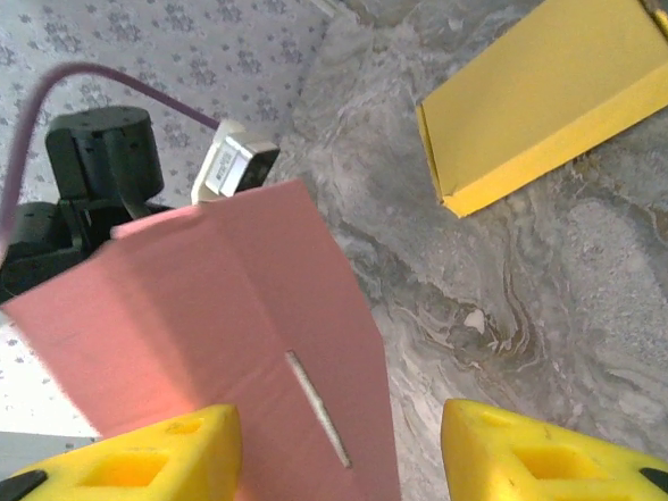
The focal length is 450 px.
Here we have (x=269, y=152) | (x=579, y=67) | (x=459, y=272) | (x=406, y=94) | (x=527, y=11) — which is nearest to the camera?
(x=269, y=152)

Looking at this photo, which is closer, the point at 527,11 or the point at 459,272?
the point at 459,272

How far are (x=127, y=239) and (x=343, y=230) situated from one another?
0.48 meters

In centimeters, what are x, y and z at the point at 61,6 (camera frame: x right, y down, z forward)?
(-38.9, -34.9, 63.4)

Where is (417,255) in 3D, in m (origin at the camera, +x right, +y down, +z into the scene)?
(0.086, 0.005, 0.456)

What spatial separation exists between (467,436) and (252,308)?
65 millimetres

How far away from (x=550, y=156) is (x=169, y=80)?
2.025ft

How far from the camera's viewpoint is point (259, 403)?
105 millimetres

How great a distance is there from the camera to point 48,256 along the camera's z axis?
31.0 centimetres

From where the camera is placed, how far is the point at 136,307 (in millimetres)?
86

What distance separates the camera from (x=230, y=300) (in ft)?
0.37

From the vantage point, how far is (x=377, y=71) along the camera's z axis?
0.62 metres

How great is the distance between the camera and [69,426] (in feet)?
2.44

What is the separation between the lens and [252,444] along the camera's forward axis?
9.8 cm

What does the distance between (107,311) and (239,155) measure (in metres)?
0.21

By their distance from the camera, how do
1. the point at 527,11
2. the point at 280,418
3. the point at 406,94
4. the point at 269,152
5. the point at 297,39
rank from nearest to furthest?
1. the point at 280,418
2. the point at 269,152
3. the point at 527,11
4. the point at 406,94
5. the point at 297,39

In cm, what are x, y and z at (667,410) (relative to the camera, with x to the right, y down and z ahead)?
(19.8, 9.5, 25.9)

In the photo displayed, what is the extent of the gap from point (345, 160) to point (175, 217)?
1.733 feet

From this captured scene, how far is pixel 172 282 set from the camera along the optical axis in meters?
0.10

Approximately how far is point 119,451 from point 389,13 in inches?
27.64

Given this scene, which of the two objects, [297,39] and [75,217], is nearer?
[75,217]

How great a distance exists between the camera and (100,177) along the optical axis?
1.023ft

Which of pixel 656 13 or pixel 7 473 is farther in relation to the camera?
pixel 7 473
